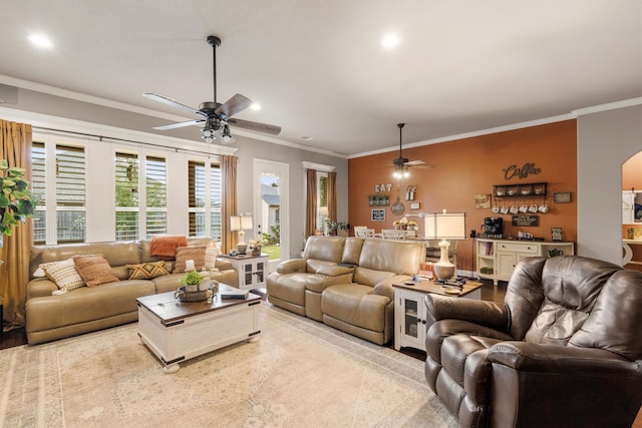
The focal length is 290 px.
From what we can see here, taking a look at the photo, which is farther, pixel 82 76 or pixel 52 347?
pixel 82 76

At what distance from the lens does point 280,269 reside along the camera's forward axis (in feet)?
13.9

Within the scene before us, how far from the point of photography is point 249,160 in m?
5.80

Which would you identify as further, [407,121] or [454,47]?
[407,121]

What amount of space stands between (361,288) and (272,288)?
4.50 feet

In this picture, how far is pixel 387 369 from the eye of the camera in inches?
97.5

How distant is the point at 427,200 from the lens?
6.68 metres

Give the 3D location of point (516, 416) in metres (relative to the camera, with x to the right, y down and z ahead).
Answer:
(0.94, 0.97, 1.39)

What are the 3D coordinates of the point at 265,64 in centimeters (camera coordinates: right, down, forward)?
(-61, -165, 319)

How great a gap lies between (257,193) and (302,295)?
282cm

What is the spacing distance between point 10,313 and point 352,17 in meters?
4.91

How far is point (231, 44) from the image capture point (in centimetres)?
280

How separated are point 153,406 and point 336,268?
226 cm

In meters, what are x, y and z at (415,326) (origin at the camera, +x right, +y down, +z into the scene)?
(0.89, 1.05, 2.71)

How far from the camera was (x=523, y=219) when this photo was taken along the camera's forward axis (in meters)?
5.39

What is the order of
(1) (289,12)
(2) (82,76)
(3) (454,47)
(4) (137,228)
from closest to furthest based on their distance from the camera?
1. (1) (289,12)
2. (3) (454,47)
3. (2) (82,76)
4. (4) (137,228)

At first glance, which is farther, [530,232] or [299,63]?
[530,232]

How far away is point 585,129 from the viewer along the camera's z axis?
15.1 feet

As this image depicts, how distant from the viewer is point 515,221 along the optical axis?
548cm

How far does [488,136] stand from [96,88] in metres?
6.57

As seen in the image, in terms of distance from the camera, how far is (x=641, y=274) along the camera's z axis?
162 centimetres

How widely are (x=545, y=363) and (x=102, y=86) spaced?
5.09 m

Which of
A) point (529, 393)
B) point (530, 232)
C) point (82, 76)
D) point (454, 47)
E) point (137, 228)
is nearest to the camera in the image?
point (529, 393)
